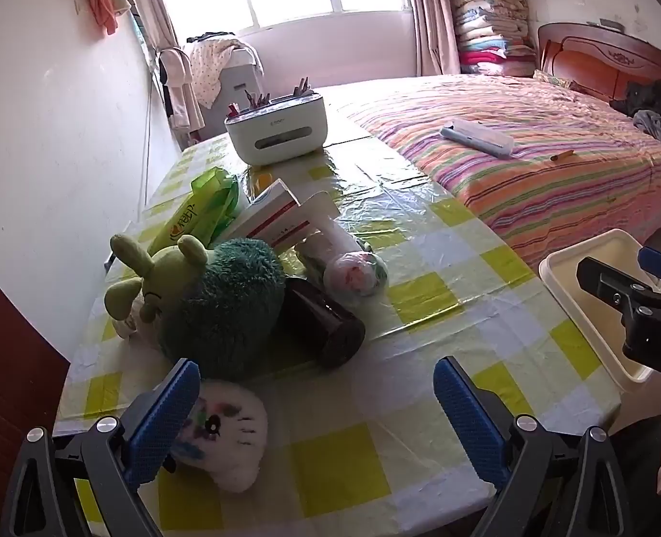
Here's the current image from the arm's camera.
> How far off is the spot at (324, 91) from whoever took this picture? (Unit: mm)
Roughly 1328 mm.
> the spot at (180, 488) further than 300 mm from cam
no
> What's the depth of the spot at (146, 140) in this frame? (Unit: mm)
1060 mm.
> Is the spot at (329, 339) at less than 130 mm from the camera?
no
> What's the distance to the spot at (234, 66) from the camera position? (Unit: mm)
Close to 1657 mm.
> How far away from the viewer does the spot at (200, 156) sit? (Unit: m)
The depth is 0.801 m.
